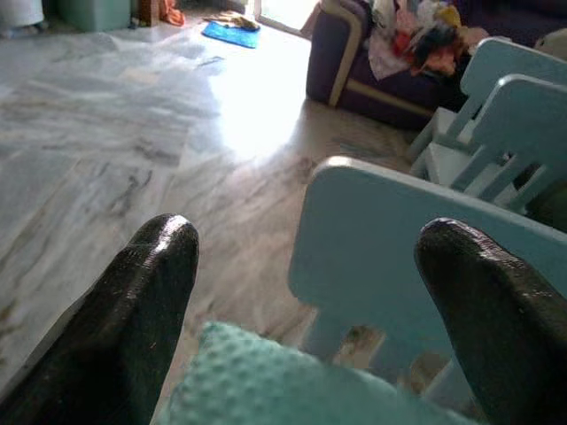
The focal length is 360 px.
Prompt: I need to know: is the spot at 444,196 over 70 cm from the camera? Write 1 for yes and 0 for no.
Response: 0

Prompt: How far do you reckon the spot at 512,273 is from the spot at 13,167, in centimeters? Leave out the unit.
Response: 134.9

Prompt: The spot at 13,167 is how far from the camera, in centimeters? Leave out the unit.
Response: 108.7

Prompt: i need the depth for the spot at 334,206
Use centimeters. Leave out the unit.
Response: 38.5

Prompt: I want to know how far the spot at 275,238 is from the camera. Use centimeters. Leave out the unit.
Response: 114.7

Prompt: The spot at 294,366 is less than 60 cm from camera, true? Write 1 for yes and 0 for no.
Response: 1

